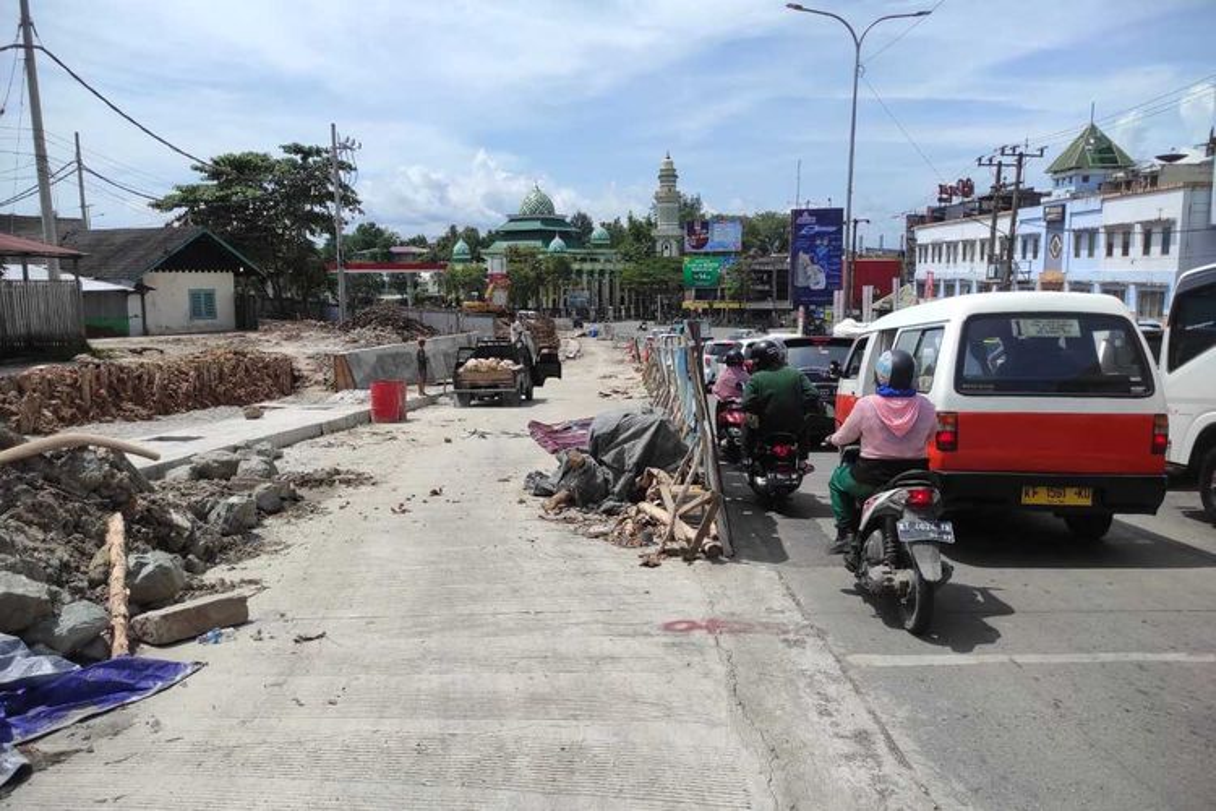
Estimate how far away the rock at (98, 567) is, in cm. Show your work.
Endpoints: (101, 546), (97, 585)
Physical span ≈ 27.5 cm
Apparent span = sqrt((101 - 97)^2 + (585 - 546)^2) = 39 px
Focal length ≈ 910 px
Depth = focal length * physical span / apparent span = 910 * 27.5 / 39 = 641.7 cm
